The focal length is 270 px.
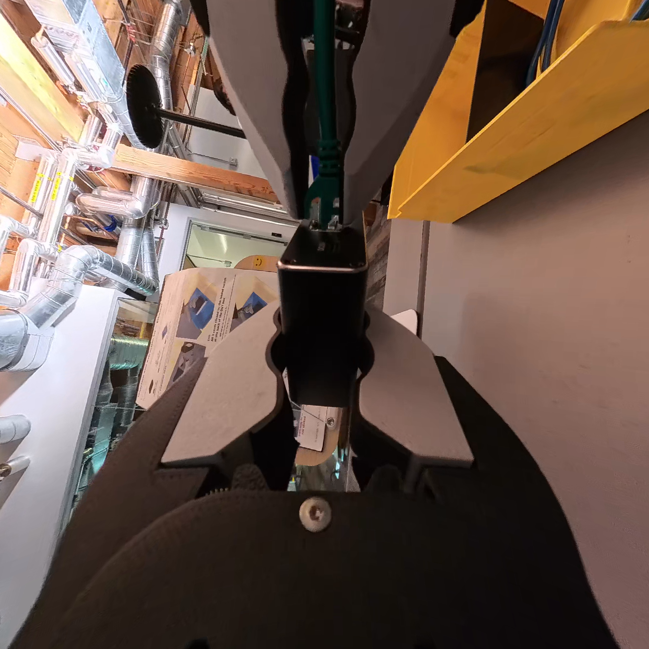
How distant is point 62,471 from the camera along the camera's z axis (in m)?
2.245

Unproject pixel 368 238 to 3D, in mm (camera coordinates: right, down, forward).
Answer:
(537, -1043, 3313)

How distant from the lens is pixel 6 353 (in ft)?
6.456

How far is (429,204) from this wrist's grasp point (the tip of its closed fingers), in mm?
308

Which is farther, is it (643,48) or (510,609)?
(643,48)

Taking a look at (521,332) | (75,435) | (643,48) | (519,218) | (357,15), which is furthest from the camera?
(75,435)

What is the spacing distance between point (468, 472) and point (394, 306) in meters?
0.549

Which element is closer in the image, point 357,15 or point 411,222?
point 411,222

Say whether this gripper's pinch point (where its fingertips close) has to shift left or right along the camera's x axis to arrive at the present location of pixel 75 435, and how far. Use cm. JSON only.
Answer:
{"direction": "left", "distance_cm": 209.6}

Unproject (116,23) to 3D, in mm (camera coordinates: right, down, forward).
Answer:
(-2222, -3210, 2904)

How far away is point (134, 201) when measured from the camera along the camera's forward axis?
282.0 centimetres

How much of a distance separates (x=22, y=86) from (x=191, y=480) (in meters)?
3.311

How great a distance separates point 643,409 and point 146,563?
0.920 ft

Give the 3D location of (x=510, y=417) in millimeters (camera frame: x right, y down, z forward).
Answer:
(190, 95, 278)

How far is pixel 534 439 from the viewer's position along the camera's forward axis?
0.822ft

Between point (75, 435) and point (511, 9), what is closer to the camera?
point (511, 9)

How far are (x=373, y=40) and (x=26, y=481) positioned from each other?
3468 millimetres

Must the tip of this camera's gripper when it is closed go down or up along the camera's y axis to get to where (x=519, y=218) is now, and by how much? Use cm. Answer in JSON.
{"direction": "up", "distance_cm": 11.0}

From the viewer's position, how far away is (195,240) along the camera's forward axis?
457.3cm

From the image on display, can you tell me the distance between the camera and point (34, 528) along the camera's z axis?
215.9 cm

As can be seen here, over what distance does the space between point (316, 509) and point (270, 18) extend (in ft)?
0.394

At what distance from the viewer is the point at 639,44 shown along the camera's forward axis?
0.159 metres

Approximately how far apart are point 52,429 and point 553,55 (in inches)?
133.76

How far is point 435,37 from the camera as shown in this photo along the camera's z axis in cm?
6.9

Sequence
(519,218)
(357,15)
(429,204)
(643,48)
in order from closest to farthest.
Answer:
(643,48) → (519,218) → (429,204) → (357,15)

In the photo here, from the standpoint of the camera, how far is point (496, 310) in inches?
12.50

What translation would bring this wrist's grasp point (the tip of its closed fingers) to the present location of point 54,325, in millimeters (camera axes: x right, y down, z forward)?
(-2325, 16, 2199)
